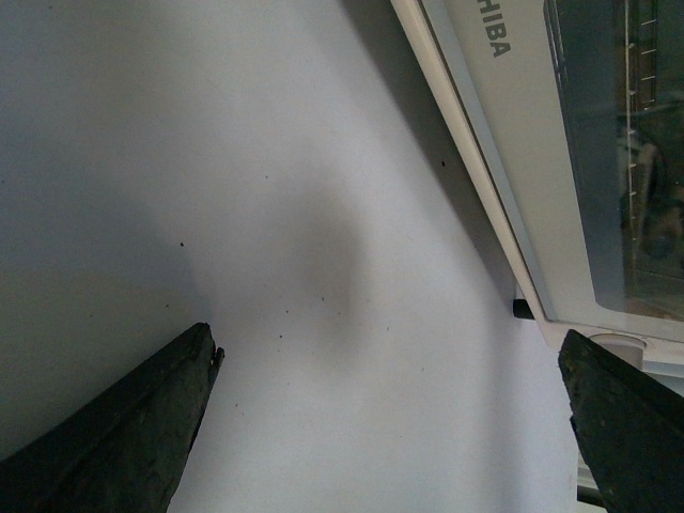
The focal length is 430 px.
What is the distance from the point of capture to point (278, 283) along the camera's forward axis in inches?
4.92

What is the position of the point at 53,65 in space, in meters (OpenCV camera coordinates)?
(-0.052, -0.036, 0.077)

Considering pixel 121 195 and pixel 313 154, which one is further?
pixel 313 154

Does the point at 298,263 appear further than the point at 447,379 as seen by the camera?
No

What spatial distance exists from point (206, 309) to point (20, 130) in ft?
0.168

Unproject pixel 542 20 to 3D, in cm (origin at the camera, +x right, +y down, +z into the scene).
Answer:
(6.0, -7.2, 12.6)

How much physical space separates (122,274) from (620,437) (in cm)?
10.2

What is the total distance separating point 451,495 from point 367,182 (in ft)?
0.633

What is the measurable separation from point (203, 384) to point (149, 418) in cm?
1.9

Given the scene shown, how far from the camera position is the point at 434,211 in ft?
0.732

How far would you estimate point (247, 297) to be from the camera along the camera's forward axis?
0.115m

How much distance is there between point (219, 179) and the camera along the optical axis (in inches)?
4.22

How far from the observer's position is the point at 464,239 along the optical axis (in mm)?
264

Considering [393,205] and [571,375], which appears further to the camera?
[393,205]

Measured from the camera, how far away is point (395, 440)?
18.9 centimetres

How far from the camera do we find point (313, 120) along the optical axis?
139 mm

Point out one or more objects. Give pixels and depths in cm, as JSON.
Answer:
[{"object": "oven", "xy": [513, 159], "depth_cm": 18.5}]

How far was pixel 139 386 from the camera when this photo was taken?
7.4cm
